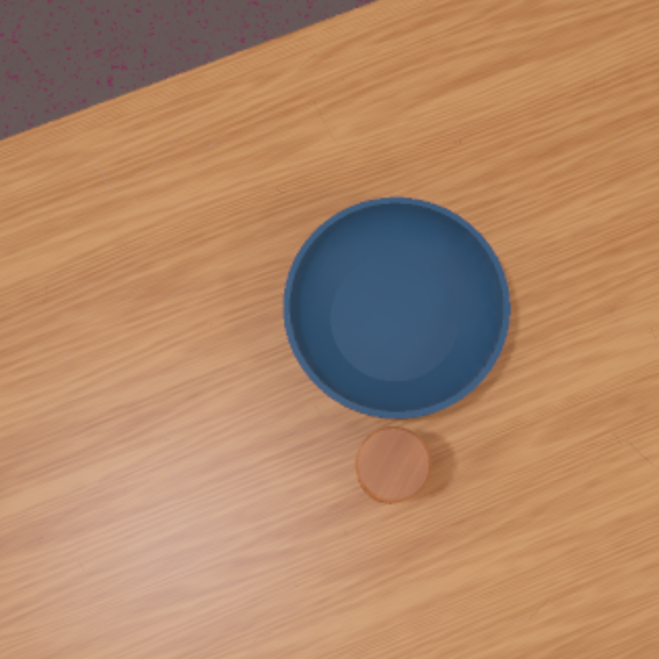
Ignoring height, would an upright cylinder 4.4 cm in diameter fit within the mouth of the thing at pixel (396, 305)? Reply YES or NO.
YES

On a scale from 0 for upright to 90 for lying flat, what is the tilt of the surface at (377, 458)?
90 deg

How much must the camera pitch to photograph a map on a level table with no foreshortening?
13 deg

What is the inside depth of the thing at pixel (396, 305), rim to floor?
2.2 cm

